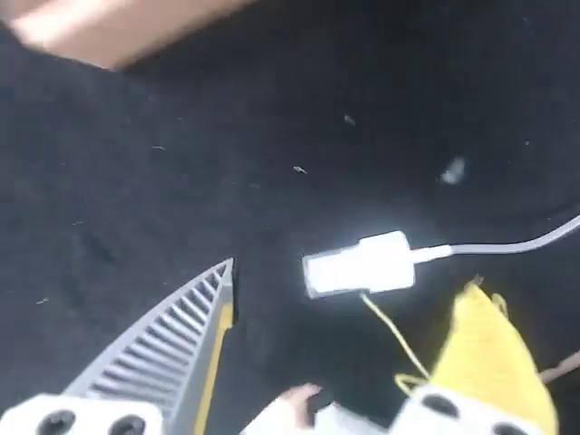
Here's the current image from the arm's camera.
Query: Which is further into the scene, the point at column 106, row 180 or the point at column 133, row 420?
Result: The point at column 106, row 180
Query: Work out which of the point at column 90, row 375 and the point at column 357, row 387 is closer to the camera.
Result: The point at column 90, row 375
Query: Give the depth of the point at column 170, row 290 relative to the camera. Use centimeters.
Result: 19.0 cm
Query: What depth would a depth sensor at the camera report for the point at column 230, row 356? Use centimeters.
Result: 19.3 cm
Query: camera to the point at column 326, row 266 distance pls
Use centimeters.
Result: 18.5 cm
